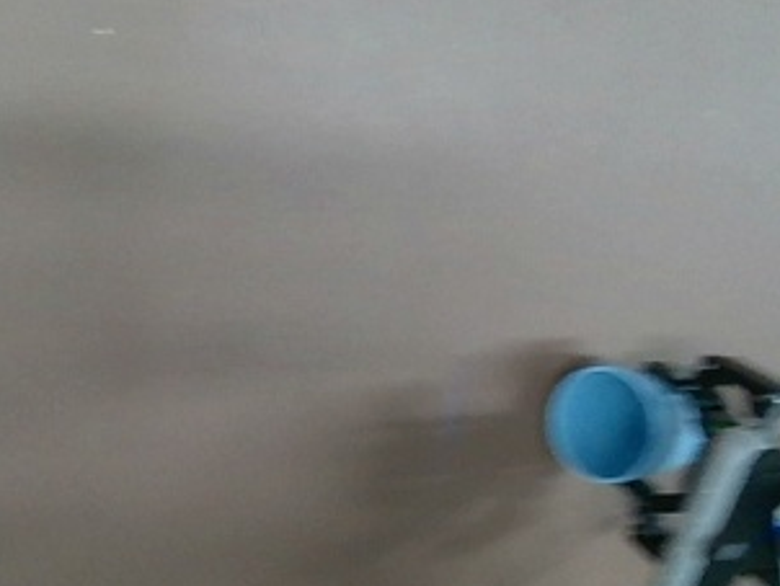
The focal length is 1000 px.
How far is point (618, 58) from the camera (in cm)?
65.0
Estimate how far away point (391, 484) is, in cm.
65.4
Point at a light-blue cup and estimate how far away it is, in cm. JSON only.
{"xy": [618, 427], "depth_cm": 65.3}
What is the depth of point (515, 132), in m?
0.626
